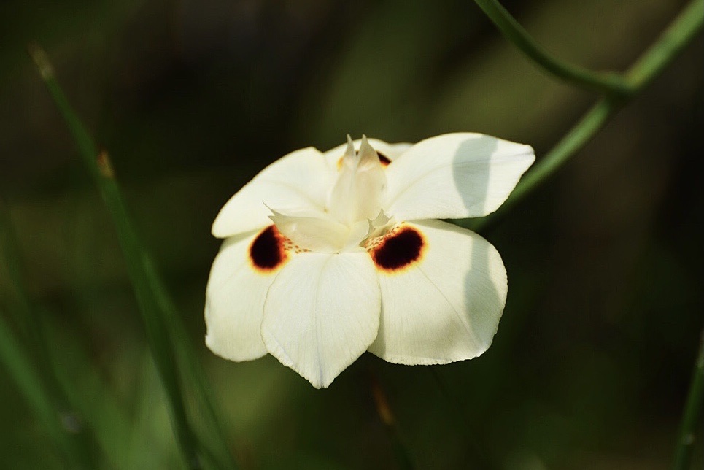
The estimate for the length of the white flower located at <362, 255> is 5.4 centimeters.
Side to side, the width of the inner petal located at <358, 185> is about 0.8 centimeters.
